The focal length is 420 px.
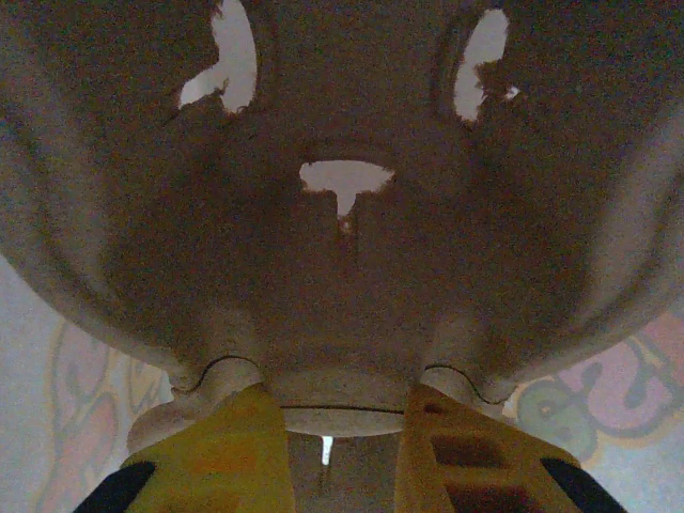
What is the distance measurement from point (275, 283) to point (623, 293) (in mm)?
66

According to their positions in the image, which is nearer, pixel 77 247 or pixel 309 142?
pixel 77 247

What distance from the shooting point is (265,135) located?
0.309 feet

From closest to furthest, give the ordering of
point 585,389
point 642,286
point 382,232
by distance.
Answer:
point 642,286
point 382,232
point 585,389

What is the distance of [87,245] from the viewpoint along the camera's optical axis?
0.072m

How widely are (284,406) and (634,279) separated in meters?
0.067

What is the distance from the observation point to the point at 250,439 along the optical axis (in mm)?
69

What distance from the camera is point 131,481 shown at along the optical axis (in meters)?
0.057

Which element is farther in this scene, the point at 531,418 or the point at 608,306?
the point at 531,418

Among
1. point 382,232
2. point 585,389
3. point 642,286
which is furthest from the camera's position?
point 585,389

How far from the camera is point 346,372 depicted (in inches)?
3.32

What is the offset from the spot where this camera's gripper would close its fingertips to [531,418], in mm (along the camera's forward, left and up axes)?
(133, -104, -52)

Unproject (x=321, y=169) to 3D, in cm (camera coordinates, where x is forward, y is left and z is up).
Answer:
(9.7, 0.4, 2.1)

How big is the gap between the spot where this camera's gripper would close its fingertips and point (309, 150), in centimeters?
6.0

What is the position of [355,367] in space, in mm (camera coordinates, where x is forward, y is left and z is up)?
(85, -4, -22)

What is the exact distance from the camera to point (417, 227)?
0.095 metres

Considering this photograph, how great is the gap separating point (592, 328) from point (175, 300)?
8.0cm

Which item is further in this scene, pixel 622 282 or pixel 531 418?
pixel 531 418

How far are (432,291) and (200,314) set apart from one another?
0.050m

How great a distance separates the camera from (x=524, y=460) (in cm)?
6.2

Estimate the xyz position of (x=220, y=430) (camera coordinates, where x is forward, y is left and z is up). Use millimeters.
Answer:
(71, 20, -29)

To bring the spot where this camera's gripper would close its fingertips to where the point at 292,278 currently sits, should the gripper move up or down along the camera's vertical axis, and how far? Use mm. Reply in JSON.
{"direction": "up", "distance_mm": 31}

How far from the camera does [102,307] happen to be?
76 millimetres

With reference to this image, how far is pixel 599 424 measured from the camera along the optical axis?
0.743 ft

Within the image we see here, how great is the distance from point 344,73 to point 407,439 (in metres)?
0.073

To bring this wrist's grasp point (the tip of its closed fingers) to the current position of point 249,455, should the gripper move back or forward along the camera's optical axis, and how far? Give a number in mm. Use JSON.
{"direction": "back", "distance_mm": 28}

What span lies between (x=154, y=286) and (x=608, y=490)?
293 mm
